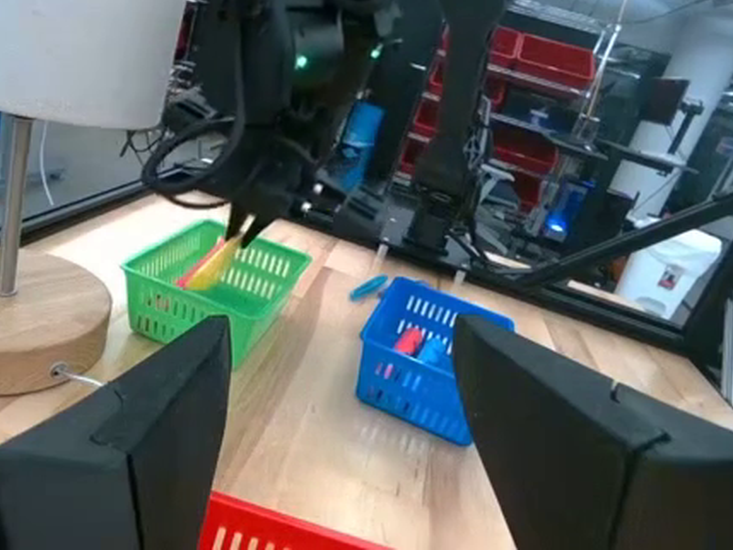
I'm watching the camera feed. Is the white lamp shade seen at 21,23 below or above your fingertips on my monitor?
Above.
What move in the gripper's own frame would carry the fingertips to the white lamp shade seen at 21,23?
0.142 meters to the left; 0.067 meters up; 0.185 meters forward.
